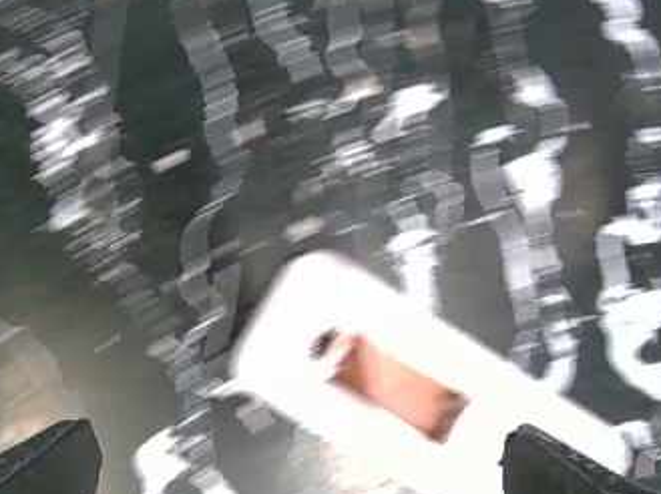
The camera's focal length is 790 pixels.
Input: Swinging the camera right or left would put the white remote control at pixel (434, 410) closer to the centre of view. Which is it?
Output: right
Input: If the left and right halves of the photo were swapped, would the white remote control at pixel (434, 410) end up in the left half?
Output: yes
